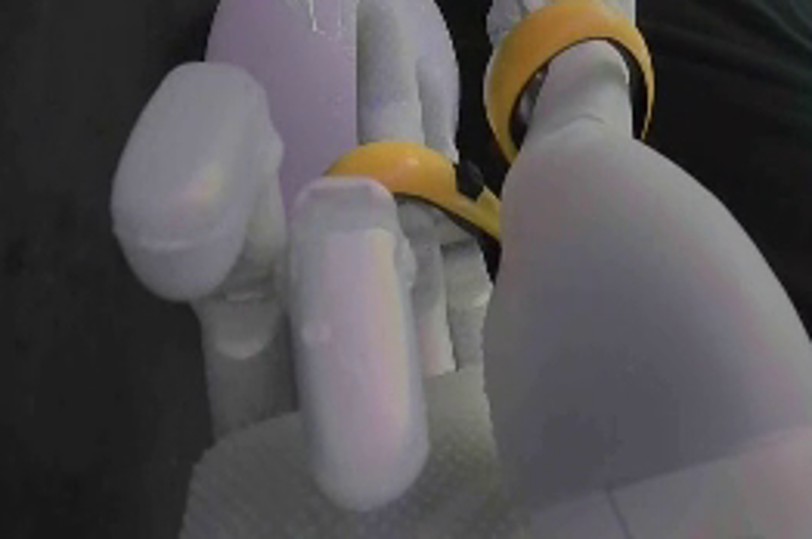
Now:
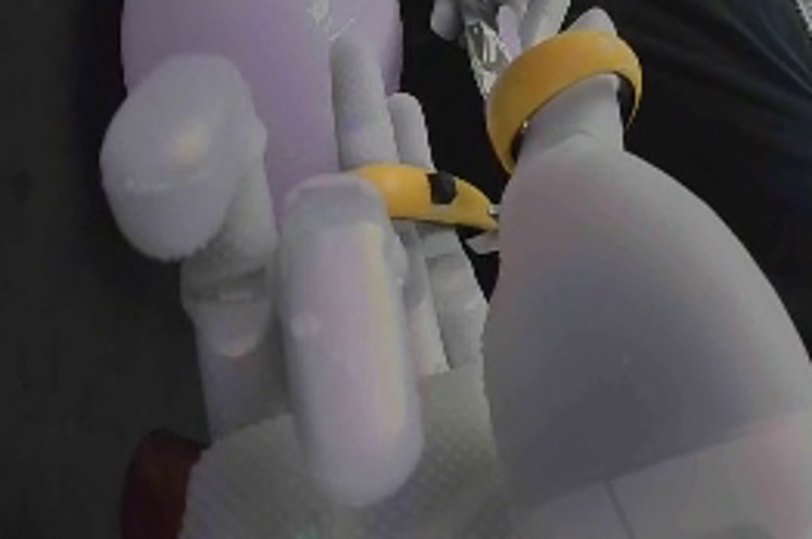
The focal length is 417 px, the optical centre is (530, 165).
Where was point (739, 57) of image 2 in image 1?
[764, 39]
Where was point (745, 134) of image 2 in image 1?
[773, 117]
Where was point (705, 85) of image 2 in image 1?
[732, 70]
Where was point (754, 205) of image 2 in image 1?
[784, 188]
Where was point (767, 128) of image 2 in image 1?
[794, 110]
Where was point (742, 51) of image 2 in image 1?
[767, 33]
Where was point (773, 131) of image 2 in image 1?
[800, 112]
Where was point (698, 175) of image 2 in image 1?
[728, 161]
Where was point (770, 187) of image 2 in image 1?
[799, 169]
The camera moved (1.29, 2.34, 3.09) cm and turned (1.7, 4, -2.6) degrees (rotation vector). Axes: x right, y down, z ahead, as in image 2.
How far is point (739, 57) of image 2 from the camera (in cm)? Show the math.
Match in image 1: (764, 39)
Lens distortion: too large to triangulate
Estimated depth ≈ 129.3 cm
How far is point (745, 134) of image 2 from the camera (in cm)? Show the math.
Match in image 1: (773, 117)
Lens distortion: too large to triangulate
Estimated depth ≈ 113.8 cm
